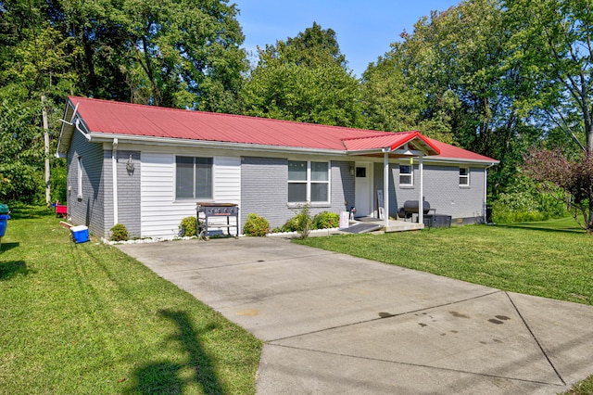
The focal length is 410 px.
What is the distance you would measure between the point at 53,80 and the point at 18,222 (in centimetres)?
1306

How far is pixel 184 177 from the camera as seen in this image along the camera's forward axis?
1144cm

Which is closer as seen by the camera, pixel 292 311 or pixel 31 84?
pixel 292 311

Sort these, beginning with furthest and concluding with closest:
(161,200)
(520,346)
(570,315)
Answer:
1. (161,200)
2. (570,315)
3. (520,346)

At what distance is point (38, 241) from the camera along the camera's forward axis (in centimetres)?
1038

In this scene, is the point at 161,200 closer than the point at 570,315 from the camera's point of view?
No

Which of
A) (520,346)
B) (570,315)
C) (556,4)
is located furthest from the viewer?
(556,4)

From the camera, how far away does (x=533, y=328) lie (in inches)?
179

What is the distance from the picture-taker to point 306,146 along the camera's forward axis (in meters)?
13.5

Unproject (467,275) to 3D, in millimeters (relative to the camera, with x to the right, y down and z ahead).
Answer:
(3019, 1383, 7160)

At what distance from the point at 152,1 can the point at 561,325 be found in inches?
1087

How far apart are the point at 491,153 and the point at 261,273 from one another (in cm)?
2336

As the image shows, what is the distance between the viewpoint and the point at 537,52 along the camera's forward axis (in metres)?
19.3

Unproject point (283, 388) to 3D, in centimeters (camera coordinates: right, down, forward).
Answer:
(-10, 149, 316)

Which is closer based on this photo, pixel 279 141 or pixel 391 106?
pixel 279 141

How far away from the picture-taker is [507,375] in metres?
3.43

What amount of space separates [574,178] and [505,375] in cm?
1336

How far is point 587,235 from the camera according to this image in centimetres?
1390

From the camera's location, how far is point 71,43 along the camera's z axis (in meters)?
23.9

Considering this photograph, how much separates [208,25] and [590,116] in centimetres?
2344

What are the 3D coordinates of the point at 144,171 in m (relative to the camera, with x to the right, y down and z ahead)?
(-4.05, -0.70, 10.77)

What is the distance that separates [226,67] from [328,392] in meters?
28.1

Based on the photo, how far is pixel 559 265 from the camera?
8266 mm
